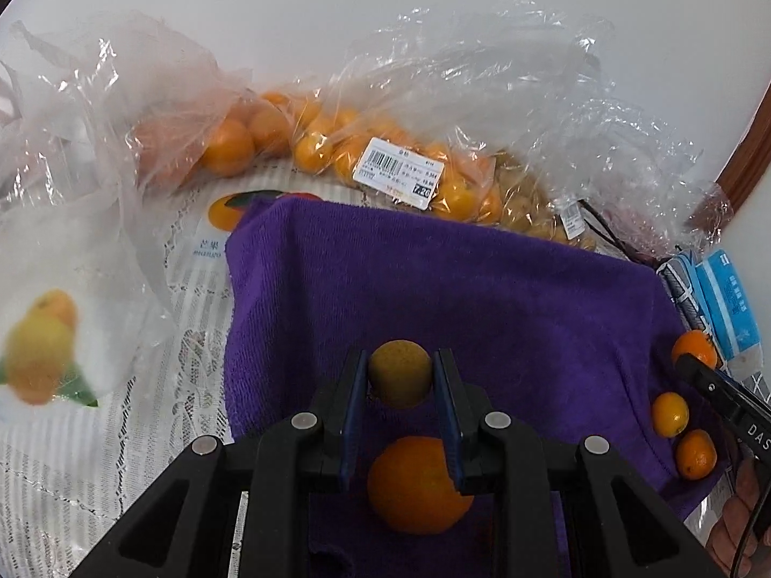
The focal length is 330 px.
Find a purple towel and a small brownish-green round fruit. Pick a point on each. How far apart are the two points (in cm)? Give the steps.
Purple towel: at (566, 336), depth ≈ 20.3 cm
Small brownish-green round fruit: at (399, 365), depth ≈ 10.9 cm
Difference across the image ≈ 11.5 cm
Depth difference = 20.3 - 10.9 = 9.4 cm
Total distance = √(difference across the image² + depth difference²) = √(11.5² + 9.4²) = 14.9 cm
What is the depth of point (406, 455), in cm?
10.2
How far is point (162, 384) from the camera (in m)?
0.11
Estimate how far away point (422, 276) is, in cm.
18.3
